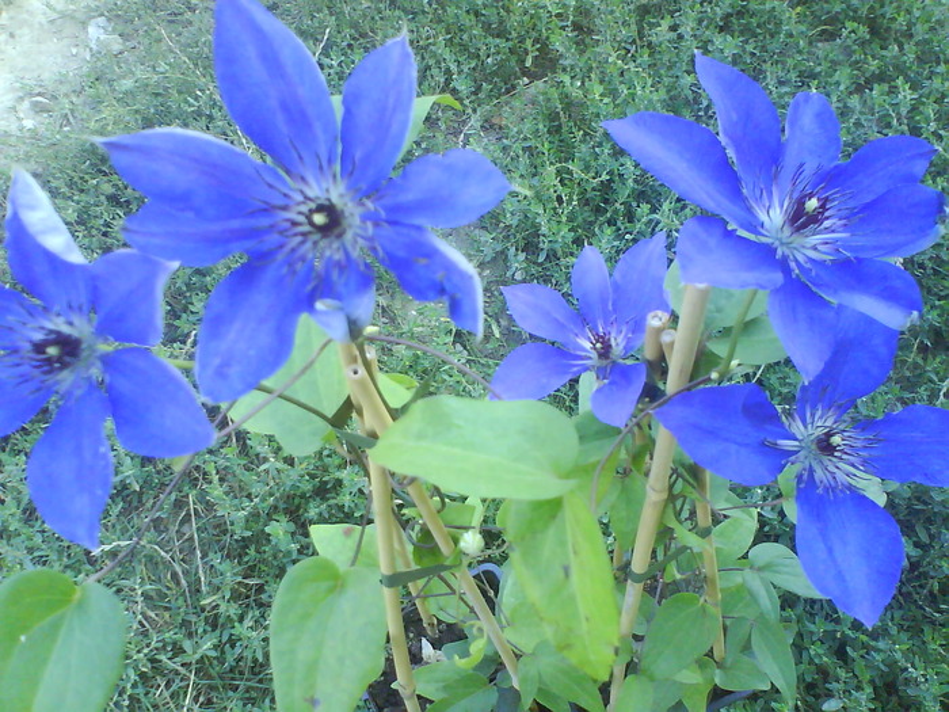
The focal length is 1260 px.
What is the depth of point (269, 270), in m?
0.48
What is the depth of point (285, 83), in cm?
47.8
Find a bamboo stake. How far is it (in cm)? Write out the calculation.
Location: (659, 468)
Edges: (610, 708), (700, 285)
Span in pixels = sqrt((700 - 610)^2 + (708 - 285)^2) = 432 px
Physical span ≈ 19.8 cm
Depth = focal length * physical span / span in pixels = 1260 * 19.8 / 432 = 57.8 cm
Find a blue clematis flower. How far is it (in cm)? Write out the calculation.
Location: (791, 208)
Edges: (639, 113), (921, 300)
Span in pixels = sqrt((921 - 639)^2 + (300 - 113)^2) = 338 px
Physical span ≈ 14.0 cm
Depth = focal length * physical span / span in pixels = 1260 * 14.0 / 338 = 52.2 cm
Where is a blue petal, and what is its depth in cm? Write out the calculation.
Location: (194, 174)
Edges: (99, 144), (284, 198)
Span in pixels = sqrt((284 - 99)^2 + (198 - 144)^2) = 193 px
Physical span ≈ 7.1 cm
Depth = focal length * physical span / span in pixels = 1260 * 7.1 / 193 = 46.4 cm
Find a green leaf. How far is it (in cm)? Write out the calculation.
Location: (484, 448)
Edges: (381, 440), (576, 453)
Span in pixels = sqrt((576 - 381)^2 + (453 - 440)^2) = 195 px
Physical span ≈ 7.5 cm
Depth = focal length * physical span / span in pixels = 1260 * 7.5 / 195 = 48.5 cm
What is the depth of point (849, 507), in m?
0.57
